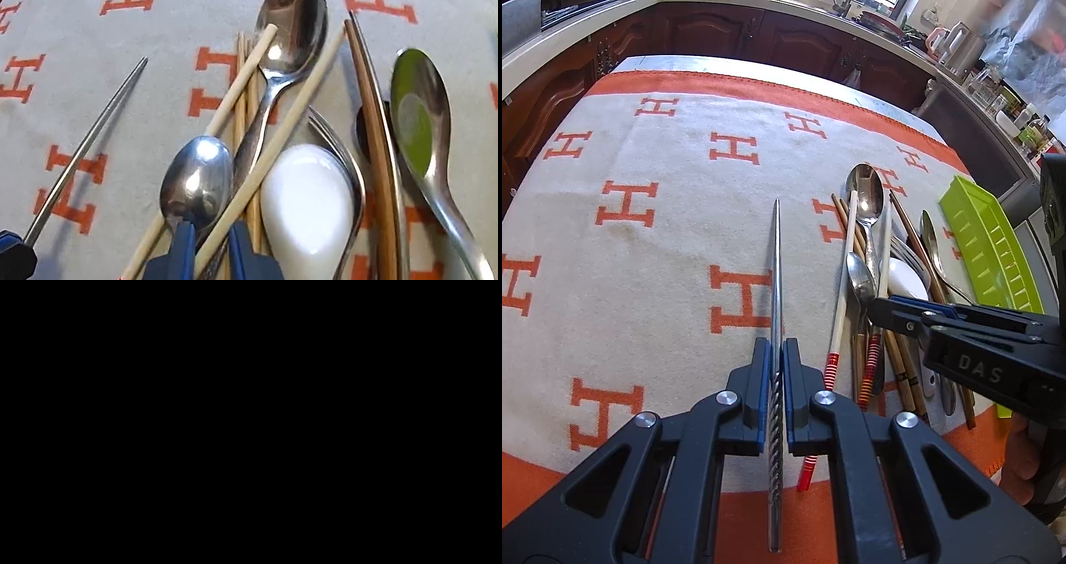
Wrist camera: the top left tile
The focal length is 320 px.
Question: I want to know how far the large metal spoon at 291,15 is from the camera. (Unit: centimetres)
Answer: 14.9 cm

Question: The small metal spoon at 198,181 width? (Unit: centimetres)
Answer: 3.1 cm

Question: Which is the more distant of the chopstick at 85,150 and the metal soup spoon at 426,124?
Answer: the chopstick

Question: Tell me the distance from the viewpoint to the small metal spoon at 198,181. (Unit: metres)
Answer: 0.135 m

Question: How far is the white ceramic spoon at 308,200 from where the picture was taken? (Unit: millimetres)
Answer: 118 mm

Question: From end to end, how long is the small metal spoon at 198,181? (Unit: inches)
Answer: 1.7 in

